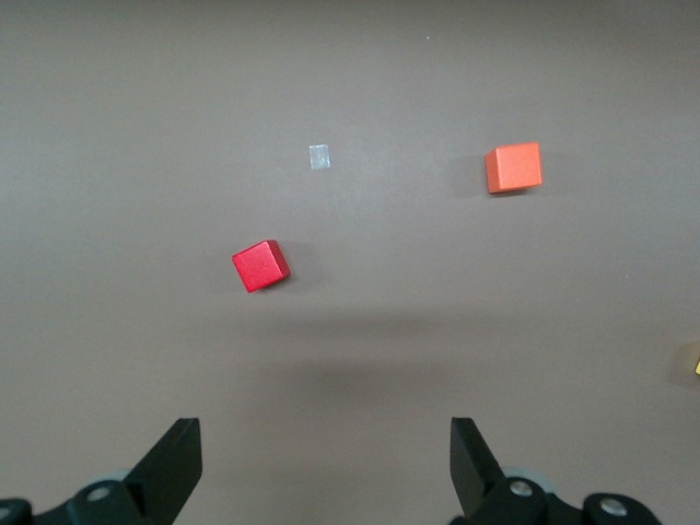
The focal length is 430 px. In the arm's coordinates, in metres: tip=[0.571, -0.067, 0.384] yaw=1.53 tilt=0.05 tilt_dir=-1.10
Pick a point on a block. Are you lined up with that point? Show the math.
Block: at (260, 265)
Going straight down, the gripper lands at: (358, 281)
Offset right in the picture ~ -0.115 m
Offset up in the picture ~ 0.028 m
Picture right, in the arm's axes = (cos(yaw), sin(yaw)) = (cos(1.53), sin(1.53)) = (0.041, 0.999)
Picture up, in the arm's axes = (-sin(yaw), cos(yaw)) = (-0.999, 0.041)
Move = offset right * picture right + offset up * picture up = -0.115 * (0.041, 0.999) + 0.028 * (-0.999, 0.041) = (-0.033, -0.114) m
Goal = tip + move = (0.571, -0.067) + (-0.033, -0.114) = (0.538, -0.181) m
Distance to move = sqrt((-0.033)**2 + (-0.114)**2) = 0.119 m
Lined up (within 0.02 m)? 0.119 >= 0.02, so no
